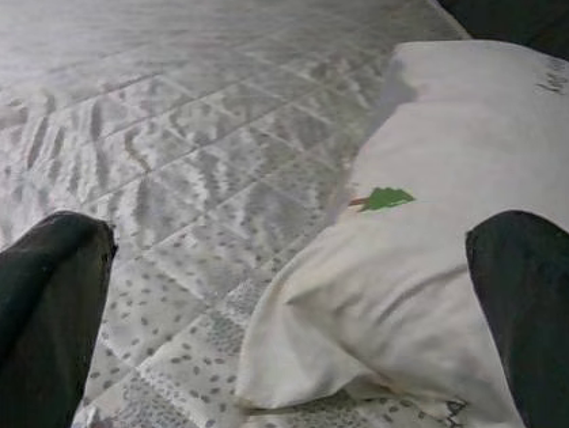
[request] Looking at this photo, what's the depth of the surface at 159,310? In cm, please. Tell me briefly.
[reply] The distance between the lens and the surface at 159,310 is 50.1 cm.
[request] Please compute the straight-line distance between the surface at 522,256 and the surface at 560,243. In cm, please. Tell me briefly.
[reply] The estimated distance from the surface at 560,243 to the surface at 522,256 is 0.6 cm.
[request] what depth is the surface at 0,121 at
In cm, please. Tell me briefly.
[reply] The z-distance from the camera to the surface at 0,121 is 68.6 cm.
